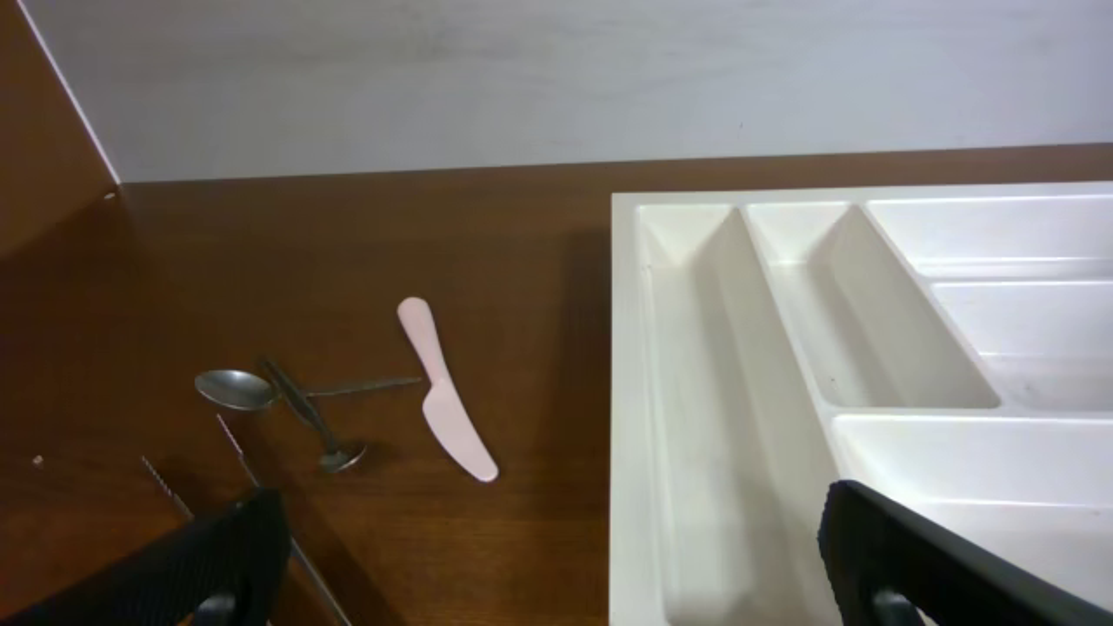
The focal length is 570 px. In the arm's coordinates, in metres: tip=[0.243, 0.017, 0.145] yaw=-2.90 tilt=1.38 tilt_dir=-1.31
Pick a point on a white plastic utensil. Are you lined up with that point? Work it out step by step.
White plastic utensil: pixel (446, 416)
Where the gripper would land if lowered vertically: below the picture
Offset right in the picture ≈ -0.073 m
Offset up in the picture ≈ 0.166 m
Picture right, in the arm's axes = (cos(yaw), sin(yaw)) = (cos(-2.90), sin(-2.90)) = (-0.971, -0.239)
Picture up, in the arm's axes = (-sin(yaw), cos(yaw)) = (0.239, -0.971)
Move = offset right × picture right + offset up × picture up = -0.073 × (-0.971, -0.239) + 0.166 × (0.239, -0.971) = (0.111, -0.144) m
New position = tip + move = (0.243, 0.017) + (0.111, -0.144) = (0.354, -0.127) m
Distance to move = √(0.111² + (-0.144)²) = 0.182 m
Lined up (within 0.02 m)? 0.182 ≥ 0.02, so no
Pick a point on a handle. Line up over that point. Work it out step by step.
Handle: pixel (414, 313)
Where the gripper would land if lowered vertically: below the picture
Offset right in the picture ≈ -0.113 m
Offset up in the picture ≈ 0.266 m
Picture right, in the arm's axes = (cos(yaw), sin(yaw)) = (cos(-2.90), sin(-2.90)) = (-0.971, -0.239)
Picture up, in the arm's axes = (-sin(yaw), cos(yaw)) = (0.239, -0.971)
Move = offset right × picture right + offset up × picture up = -0.113 × (-0.971, -0.239) + 0.266 × (0.239, -0.971) = (0.173, -0.231) m
New position = tip + move = (0.243, 0.017) + (0.173, -0.231) = (0.416, -0.214) m
Distance to move = √(0.173² + (-0.231)²) = 0.289 m
Already lined up (within 0.02 m)? 0.289 ≥ 0.02, so no
